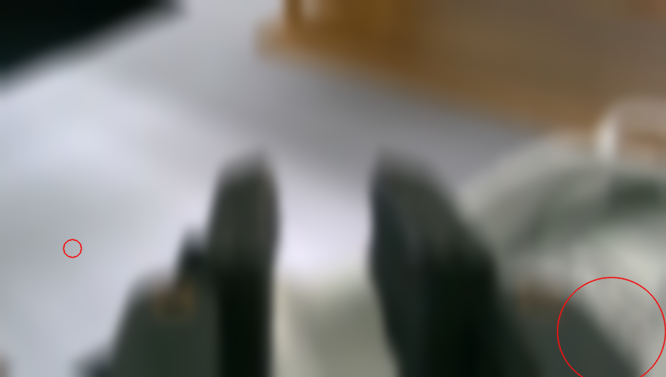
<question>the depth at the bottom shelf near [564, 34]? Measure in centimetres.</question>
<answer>44.1 cm</answer>
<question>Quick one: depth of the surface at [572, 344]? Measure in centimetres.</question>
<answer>6.7 cm</answer>
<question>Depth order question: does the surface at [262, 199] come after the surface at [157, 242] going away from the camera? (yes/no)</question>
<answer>no</answer>
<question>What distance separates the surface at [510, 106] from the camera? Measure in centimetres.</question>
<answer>36.1 cm</answer>
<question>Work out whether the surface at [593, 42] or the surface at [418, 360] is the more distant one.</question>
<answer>the surface at [593, 42]</answer>
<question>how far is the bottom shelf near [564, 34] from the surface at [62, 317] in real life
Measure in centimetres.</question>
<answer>39.9 cm</answer>
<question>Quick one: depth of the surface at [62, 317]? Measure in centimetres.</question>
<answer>25.9 cm</answer>
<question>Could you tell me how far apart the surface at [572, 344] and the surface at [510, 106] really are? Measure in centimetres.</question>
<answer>31.3 cm</answer>
